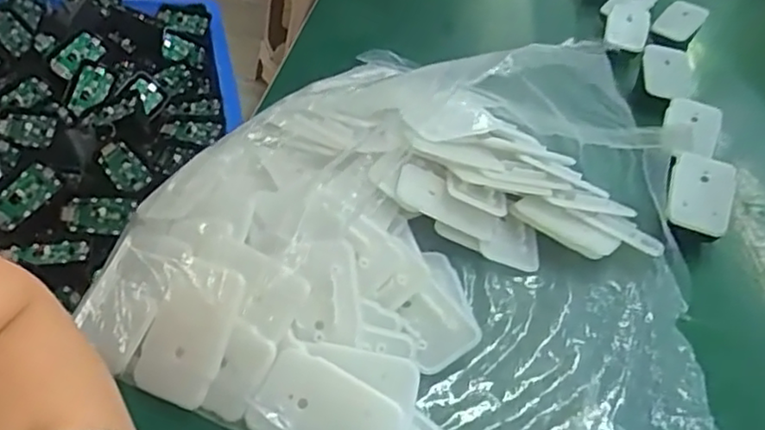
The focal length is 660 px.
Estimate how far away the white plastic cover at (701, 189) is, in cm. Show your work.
Edges: (709, 157), (694, 231)
True size: about 5.3 cm
Size in the image = sqrt((709 - 694)^2 + (231 - 157)^2) = 76 px
Distance = focal length * true size / size in the image = 660 * 5.3 / 76 = 46.0 cm
